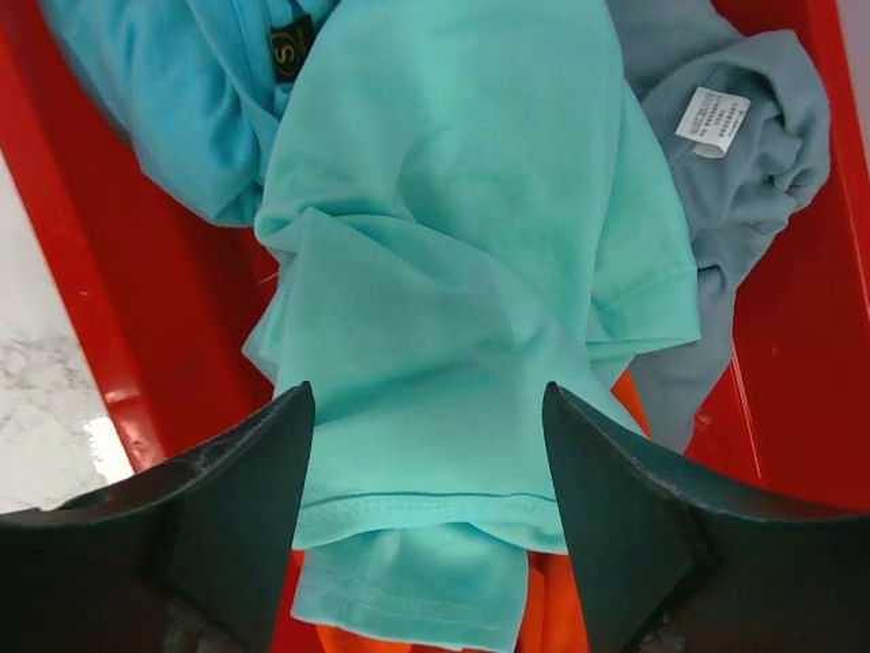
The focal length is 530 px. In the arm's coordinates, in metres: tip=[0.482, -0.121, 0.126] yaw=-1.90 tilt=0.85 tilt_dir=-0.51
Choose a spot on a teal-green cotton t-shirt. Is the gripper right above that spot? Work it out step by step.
Teal-green cotton t-shirt: at (472, 223)
Where the gripper would land: (410, 388)
Error right in the image ≈ 0.025 m
Error up in the image ≈ 0.056 m
Image right, in the arm's axes = (cos(yaw), sin(yaw)) = (cos(-1.90), sin(-1.90)) = (-0.323, -0.946)
Image up, in the arm's axes = (-sin(yaw), cos(yaw)) = (0.946, -0.323)
Move = error right × image right + error up × image up = 0.025 × (-0.323, -0.946) + 0.056 × (0.946, -0.323) = (0.045, -0.042) m
Goal = tip + move = (0.482, -0.121) + (0.045, -0.042) = (0.527, -0.163) m
Distance to move = √(0.045² + (-0.042)²) = 0.062 m
Lined up (within 0.02 m)? 0.062 ≥ 0.02, so no
